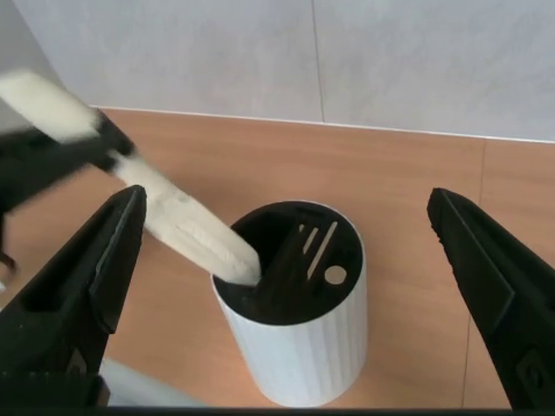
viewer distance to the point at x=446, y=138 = 75.8 cm
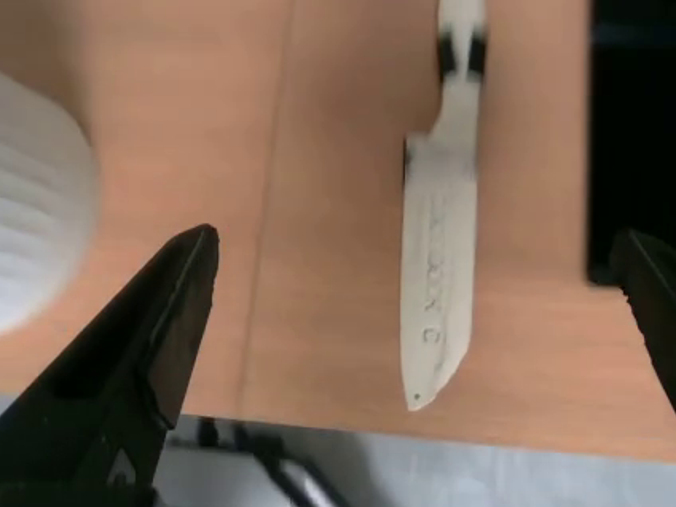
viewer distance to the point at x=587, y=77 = 33.0 cm
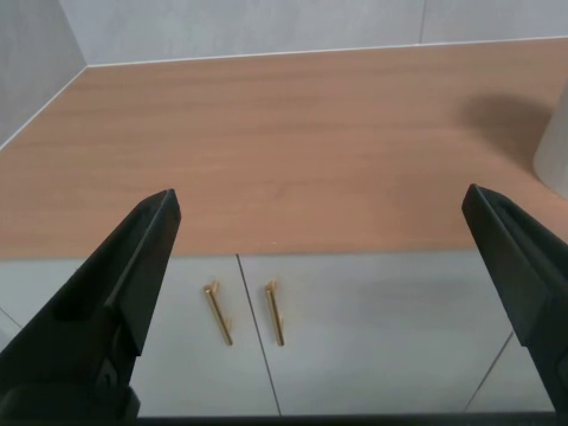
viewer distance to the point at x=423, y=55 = 85.3 cm
